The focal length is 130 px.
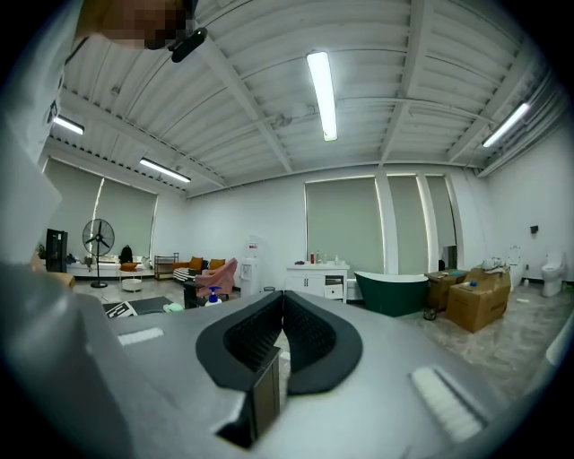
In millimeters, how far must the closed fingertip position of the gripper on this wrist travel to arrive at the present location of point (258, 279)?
2926

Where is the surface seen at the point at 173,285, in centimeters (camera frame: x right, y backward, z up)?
(-306.0, -282.7, -155.8)

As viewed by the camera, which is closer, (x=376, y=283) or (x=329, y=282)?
(x=376, y=283)

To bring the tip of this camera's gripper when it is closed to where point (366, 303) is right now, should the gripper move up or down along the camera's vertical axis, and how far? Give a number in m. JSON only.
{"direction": "down", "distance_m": 1.121}

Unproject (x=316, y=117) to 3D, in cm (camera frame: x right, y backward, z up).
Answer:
(42.6, -169.6, 165.6)

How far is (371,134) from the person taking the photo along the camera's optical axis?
6.218ft

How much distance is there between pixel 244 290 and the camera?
2633 mm

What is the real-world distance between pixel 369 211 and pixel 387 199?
459 mm

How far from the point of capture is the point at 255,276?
267.6 centimetres

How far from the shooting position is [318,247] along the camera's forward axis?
2.69 metres

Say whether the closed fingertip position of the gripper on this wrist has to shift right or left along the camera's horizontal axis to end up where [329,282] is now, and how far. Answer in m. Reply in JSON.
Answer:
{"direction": "right", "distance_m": 0.644}

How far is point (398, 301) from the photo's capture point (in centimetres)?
142.5

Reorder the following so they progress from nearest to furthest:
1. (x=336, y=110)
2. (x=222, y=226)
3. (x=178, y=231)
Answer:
(x=336, y=110) → (x=222, y=226) → (x=178, y=231)

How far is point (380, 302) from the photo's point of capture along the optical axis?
153.1cm

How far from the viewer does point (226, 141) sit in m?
2.14

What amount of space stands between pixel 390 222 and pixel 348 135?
1848 mm

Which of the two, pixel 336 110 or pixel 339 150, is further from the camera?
pixel 339 150

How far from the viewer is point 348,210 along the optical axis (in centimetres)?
265.9

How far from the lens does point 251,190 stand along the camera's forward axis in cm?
336.8

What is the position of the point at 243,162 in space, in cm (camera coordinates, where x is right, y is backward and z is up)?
(-101.3, -284.2, 148.1)

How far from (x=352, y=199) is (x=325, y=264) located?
149.2cm

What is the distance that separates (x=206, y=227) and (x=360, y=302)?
13.795ft

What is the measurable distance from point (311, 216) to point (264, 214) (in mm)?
1098

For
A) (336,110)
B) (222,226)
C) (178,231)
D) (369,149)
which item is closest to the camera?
(336,110)

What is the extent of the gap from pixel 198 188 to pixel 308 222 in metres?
3.77

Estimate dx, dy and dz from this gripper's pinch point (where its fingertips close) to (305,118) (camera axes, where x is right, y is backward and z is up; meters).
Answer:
(0.272, -1.618, 1.704)

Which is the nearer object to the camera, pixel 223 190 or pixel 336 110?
pixel 336 110
